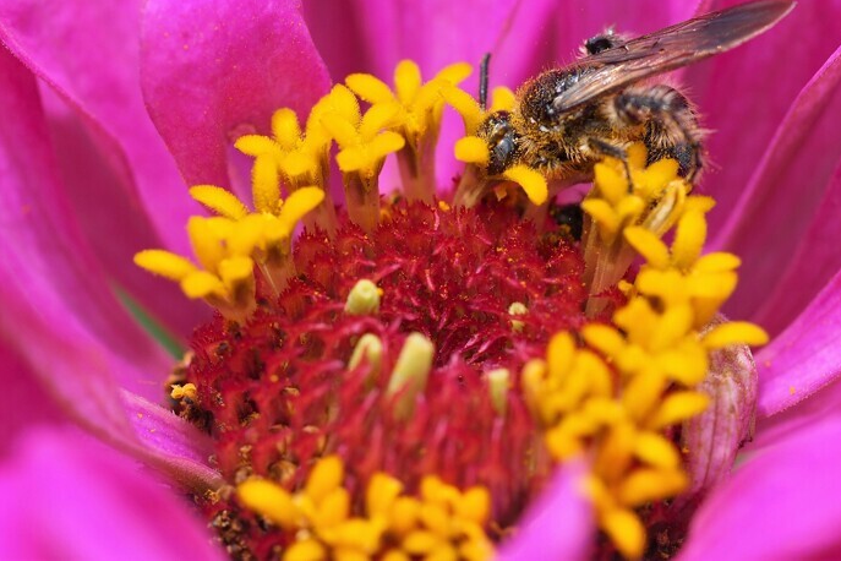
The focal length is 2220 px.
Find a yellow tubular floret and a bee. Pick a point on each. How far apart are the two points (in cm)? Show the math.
Yellow tubular floret: pixel (627, 211), depth ≈ 7.7 cm
Bee: pixel (617, 98), depth ≈ 7.7 cm
Difference across the image ≈ 0.4 cm
Depth difference = 7.7 - 7.7 = 0.0 cm
Straight-line distance = √(difference across the image² + depth difference²) = √(0.4² + 0.0²) = 0.4 cm
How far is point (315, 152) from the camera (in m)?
0.080
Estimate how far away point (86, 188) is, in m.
0.086
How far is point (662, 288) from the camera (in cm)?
7.3
